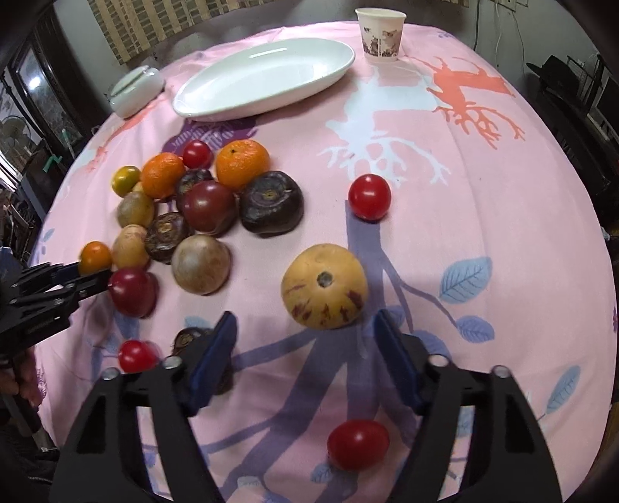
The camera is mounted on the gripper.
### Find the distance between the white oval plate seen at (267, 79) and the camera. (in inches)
Looks like 10.5 inches.

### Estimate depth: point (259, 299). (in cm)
The depth is 14.9 centimeters.

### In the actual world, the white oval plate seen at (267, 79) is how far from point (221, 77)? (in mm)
Just about 104 millimeters.

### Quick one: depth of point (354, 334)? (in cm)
About 13.0 centimeters.

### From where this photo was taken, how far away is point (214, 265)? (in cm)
14.2 centimeters.

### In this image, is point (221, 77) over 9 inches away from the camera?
Yep

